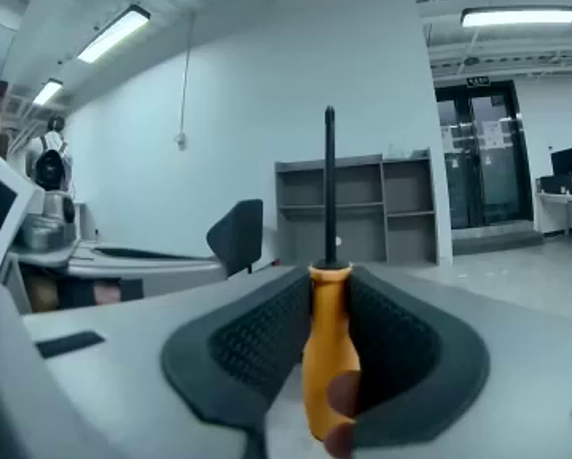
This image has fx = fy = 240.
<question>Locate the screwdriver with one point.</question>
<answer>(x=329, y=353)</answer>
